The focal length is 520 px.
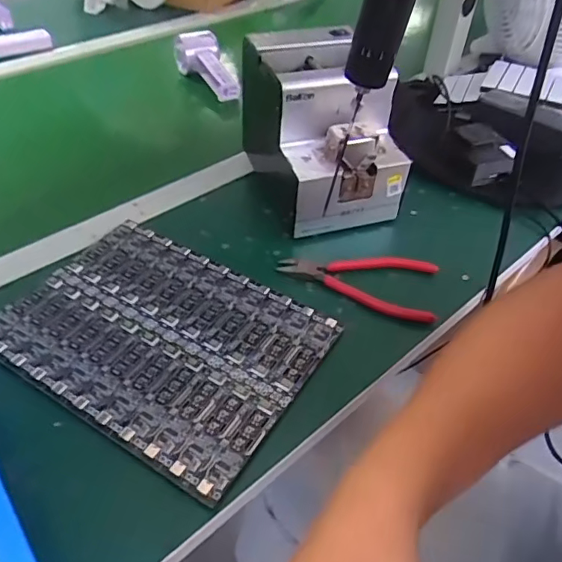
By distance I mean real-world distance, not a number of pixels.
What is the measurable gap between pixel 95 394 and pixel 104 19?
3.170 ft

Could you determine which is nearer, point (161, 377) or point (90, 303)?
point (161, 377)

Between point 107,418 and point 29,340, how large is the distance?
0.109m

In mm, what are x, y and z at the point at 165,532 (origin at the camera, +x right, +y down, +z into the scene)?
(-77, 168, 349)

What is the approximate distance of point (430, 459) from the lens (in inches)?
10.97

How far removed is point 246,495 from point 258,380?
0.090m

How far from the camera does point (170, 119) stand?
1.276m

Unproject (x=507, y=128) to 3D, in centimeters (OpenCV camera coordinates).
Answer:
(27.3, -18.4, 62.9)

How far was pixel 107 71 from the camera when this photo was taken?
4.030ft

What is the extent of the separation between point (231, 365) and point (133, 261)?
160mm

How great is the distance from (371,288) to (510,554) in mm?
258

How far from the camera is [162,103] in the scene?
1.231 metres

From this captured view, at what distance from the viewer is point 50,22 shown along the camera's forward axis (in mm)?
1183

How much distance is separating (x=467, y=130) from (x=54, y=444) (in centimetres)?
54.5

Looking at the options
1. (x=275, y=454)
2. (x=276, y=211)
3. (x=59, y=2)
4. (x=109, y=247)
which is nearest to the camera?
(x=275, y=454)

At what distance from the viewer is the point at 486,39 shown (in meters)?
0.866

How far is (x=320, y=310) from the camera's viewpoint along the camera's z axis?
0.474 m

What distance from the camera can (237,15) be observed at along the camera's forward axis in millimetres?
998

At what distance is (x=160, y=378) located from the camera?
1.358 feet

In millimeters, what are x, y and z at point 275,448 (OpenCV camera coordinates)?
(-4, 122, 382)

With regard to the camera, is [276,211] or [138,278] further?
[276,211]

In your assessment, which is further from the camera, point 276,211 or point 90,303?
point 276,211

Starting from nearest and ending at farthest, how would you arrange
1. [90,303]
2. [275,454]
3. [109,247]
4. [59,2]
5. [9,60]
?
[275,454] → [90,303] → [109,247] → [9,60] → [59,2]
